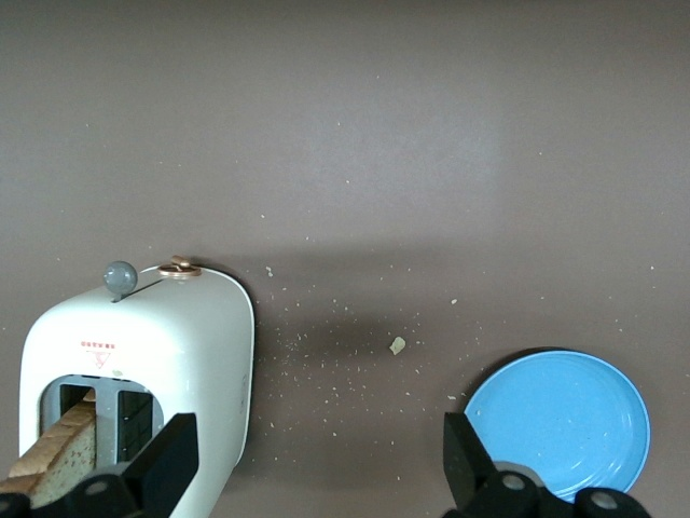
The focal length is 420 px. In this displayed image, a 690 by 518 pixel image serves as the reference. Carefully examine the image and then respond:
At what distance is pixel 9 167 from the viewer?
428 mm

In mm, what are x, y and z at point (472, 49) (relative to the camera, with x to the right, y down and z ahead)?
(119, -206, 399)

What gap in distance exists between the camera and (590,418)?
0.447 metres

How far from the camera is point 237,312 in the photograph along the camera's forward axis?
393 millimetres

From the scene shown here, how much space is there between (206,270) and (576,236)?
0.377m

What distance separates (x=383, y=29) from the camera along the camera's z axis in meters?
0.399

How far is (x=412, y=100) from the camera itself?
408 millimetres

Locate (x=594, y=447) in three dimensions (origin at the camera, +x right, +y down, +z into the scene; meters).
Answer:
(0.268, 0.201, 0.452)

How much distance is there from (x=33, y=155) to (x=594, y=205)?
1.883 feet

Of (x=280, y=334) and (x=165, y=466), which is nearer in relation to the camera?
(x=165, y=466)

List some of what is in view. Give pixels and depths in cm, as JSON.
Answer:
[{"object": "toaster", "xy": [161, 356], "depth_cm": 28.5}]

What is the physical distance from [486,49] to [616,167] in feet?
0.571

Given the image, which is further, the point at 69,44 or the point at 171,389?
the point at 69,44

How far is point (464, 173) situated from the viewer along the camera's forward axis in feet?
1.368

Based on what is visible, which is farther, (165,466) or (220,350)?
(220,350)

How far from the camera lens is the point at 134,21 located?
1.323 ft

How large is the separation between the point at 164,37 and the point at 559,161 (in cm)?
40.7

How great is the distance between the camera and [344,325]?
0.444 metres
